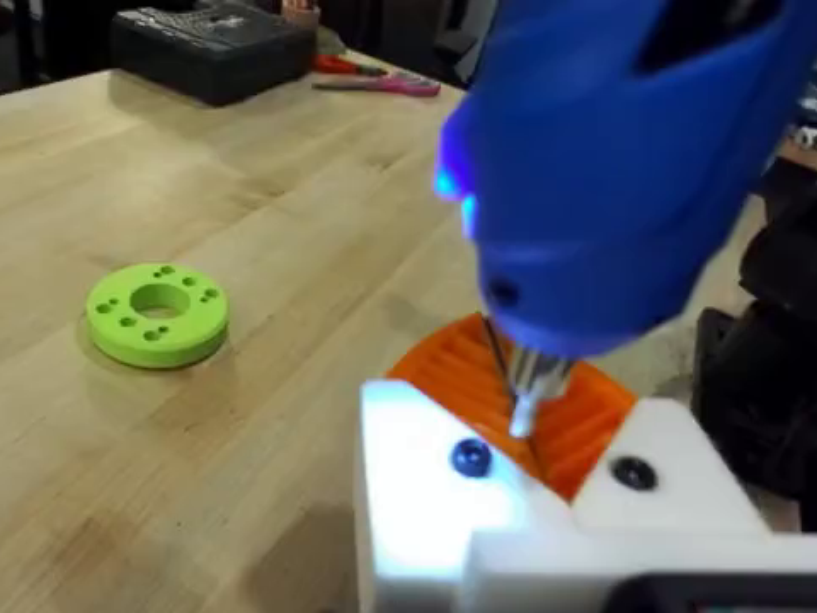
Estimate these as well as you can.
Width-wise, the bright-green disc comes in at 85 mm.
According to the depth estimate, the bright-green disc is 418 mm from the camera.
